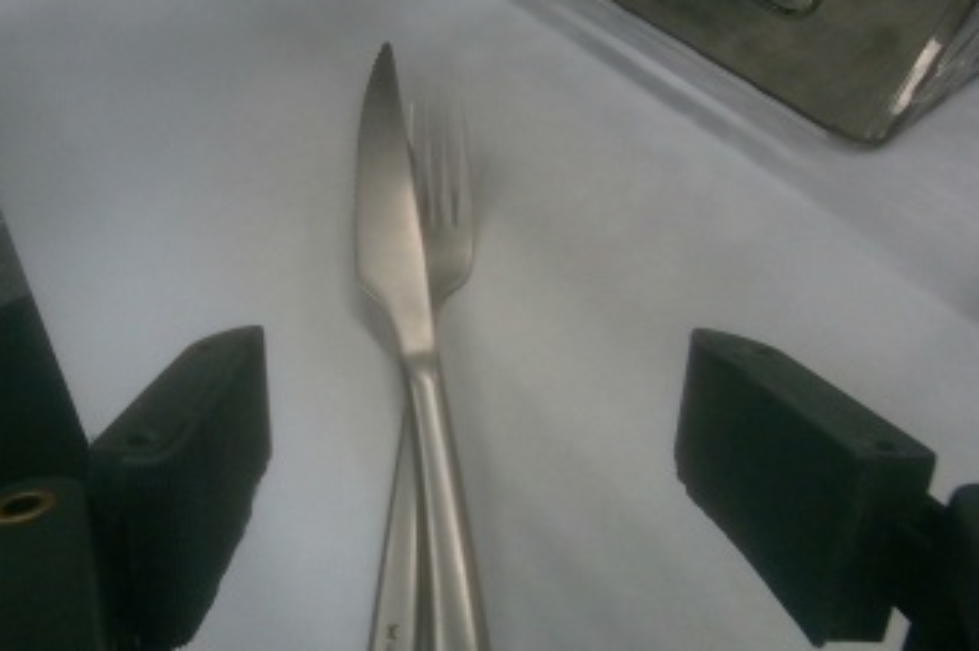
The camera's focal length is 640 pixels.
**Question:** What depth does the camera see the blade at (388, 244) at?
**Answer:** Approximately 0.189 metres

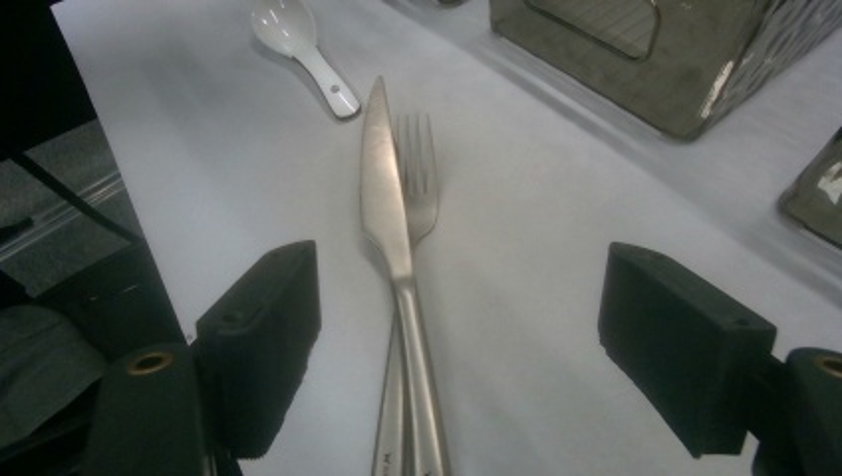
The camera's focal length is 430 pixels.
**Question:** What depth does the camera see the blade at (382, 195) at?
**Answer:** Approximately 0.202 metres

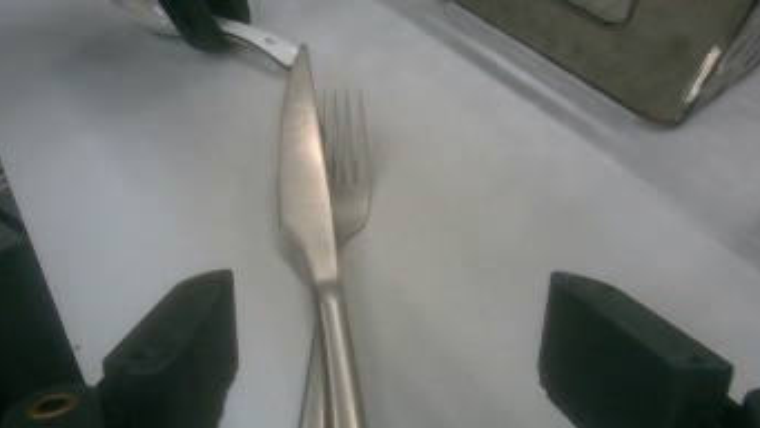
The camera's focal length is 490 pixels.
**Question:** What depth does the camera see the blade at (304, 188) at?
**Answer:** Approximately 0.190 metres

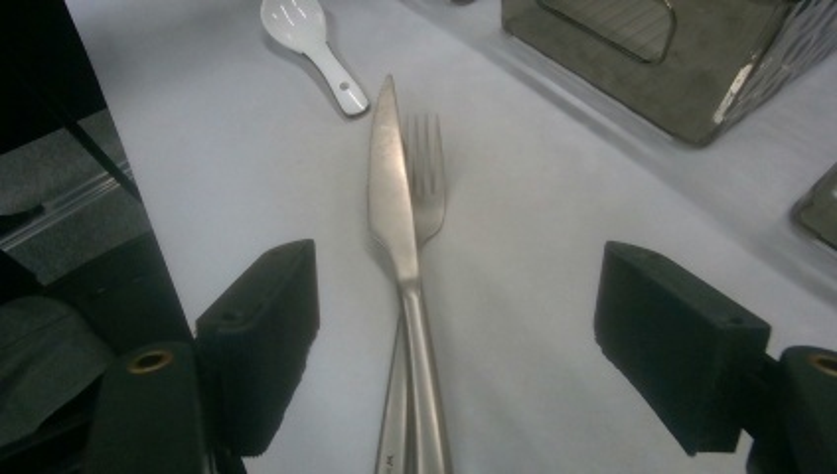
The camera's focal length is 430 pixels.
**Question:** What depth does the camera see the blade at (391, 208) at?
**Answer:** Approximately 0.197 metres

